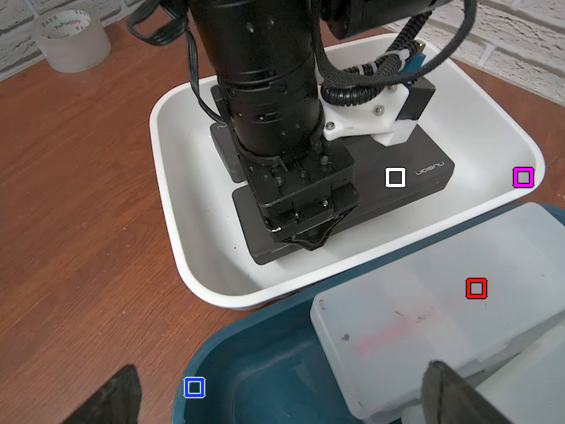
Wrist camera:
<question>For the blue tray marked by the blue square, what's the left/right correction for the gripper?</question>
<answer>left by 6.2 cm</answer>
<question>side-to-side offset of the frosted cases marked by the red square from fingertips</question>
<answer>right by 12.7 cm</answer>
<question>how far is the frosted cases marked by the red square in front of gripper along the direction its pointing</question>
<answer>around 9.7 cm</answer>
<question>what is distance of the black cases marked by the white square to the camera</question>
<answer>around 28.7 cm</answer>
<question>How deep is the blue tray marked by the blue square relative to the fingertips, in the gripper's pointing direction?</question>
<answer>around 7.0 cm</answer>
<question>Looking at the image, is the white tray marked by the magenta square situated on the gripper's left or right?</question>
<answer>right</answer>
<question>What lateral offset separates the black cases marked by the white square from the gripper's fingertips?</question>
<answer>right by 10.2 cm</answer>
